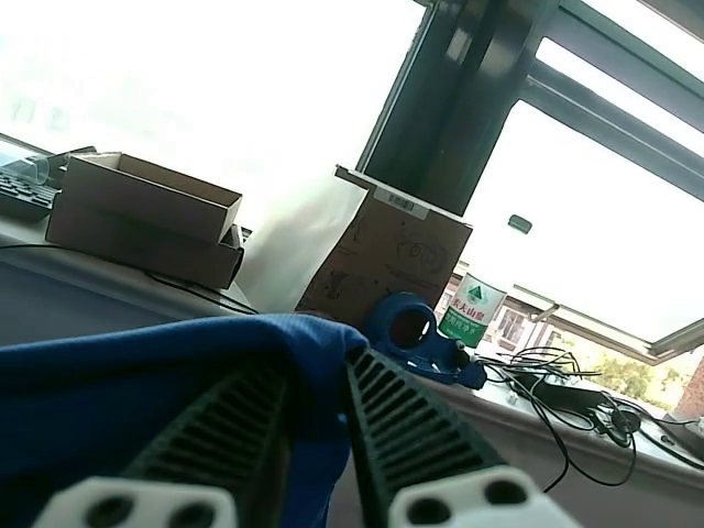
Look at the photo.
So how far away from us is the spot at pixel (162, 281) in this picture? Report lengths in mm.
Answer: The camera is 566 millimeters from the spot at pixel (162, 281).
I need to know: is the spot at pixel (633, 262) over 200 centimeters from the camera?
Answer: No.
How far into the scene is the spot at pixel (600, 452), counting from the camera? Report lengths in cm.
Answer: About 69.8 centimeters from the camera.
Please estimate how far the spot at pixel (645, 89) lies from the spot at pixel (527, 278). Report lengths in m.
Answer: Close to 0.407 meters.
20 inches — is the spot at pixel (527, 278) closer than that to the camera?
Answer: No.
